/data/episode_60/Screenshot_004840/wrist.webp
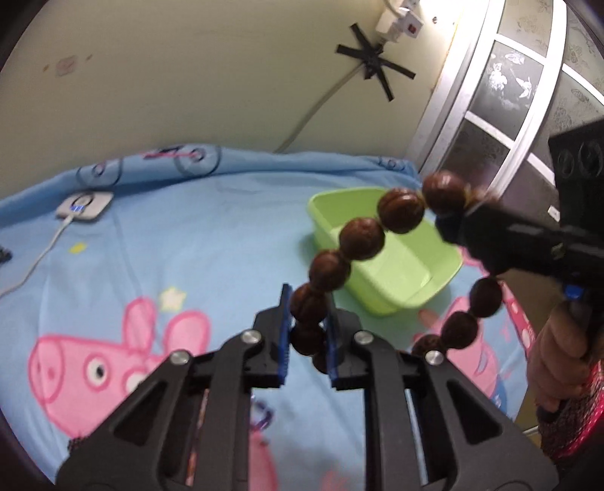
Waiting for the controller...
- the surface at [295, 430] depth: 13.3 cm
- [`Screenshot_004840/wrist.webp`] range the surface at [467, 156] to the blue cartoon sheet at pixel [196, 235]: 64.4 cm
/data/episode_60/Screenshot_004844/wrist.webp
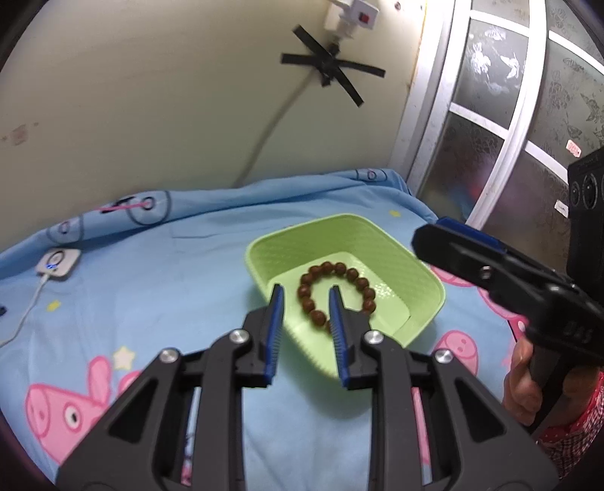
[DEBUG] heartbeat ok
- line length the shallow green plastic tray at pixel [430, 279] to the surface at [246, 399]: 22.6 cm
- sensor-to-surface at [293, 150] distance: 39.3 cm
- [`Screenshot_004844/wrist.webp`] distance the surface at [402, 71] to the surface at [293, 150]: 32.6 cm
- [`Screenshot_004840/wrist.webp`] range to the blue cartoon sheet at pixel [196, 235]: 24.8 cm
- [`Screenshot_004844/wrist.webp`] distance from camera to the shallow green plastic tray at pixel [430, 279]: 23.5 cm
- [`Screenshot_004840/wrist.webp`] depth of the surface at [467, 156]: 48.3 cm
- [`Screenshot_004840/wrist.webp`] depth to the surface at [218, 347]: 16.8 cm
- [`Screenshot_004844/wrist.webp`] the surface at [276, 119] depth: 33.7 cm
